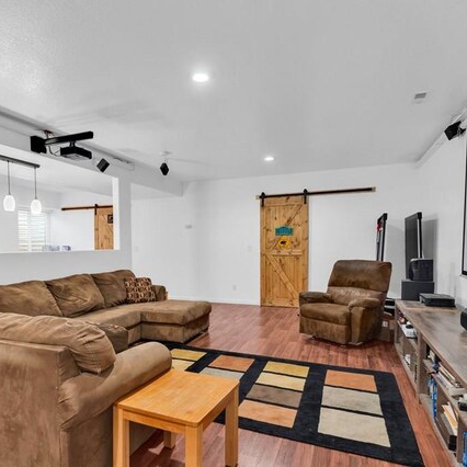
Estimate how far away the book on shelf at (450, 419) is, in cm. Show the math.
Endpoints: (443, 404), (456, 434)
Actual size ~ 20.0 cm
Size in the image = sqrt((456 - 443)**2 + (434 - 404)**2) = 33 px
Focal length ~ 340 px
Distance from the camera = focal length * actual size / size in the image = 340 * 20.0 / 33 = 206.1 cm
